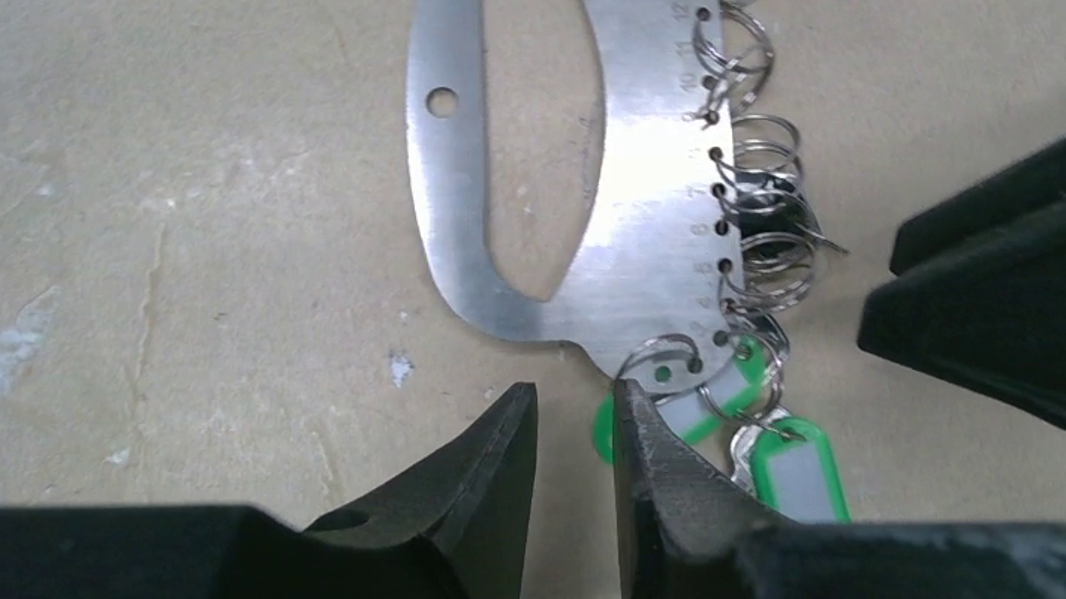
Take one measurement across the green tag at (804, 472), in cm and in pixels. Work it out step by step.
Actual span ≈ 2.2 cm
Opposite edges: (755, 485), (835, 465)
Apparent span = √((835 − 755)² + (485 − 465)²) = 82 px
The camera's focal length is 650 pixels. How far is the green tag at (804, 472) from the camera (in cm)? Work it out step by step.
Depth = focal length × actual span ÷ apparent span = 650 × 2.2 ÷ 82 = 17.4 cm
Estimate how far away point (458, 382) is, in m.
0.157
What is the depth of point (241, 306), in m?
0.151
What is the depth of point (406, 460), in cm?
15.3
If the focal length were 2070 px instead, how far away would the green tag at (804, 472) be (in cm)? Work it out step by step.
Depth = focal length × actual span ÷ apparent span = 2070 × 2.2 ÷ 82 = 55.5 cm
